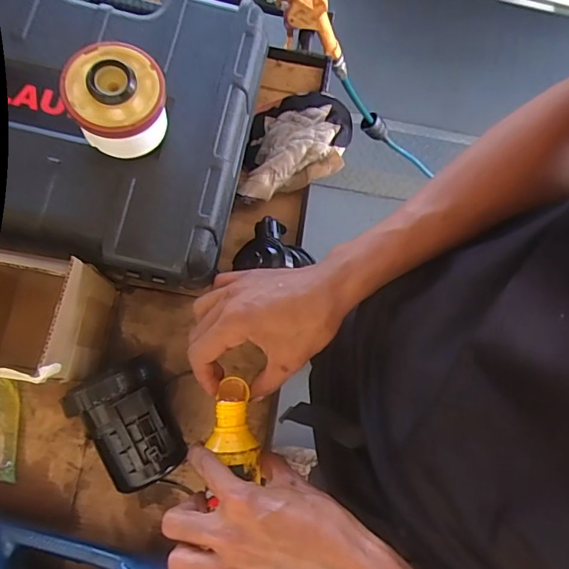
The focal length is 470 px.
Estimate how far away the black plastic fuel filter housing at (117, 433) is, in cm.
48.3
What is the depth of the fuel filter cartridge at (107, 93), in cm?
41.1
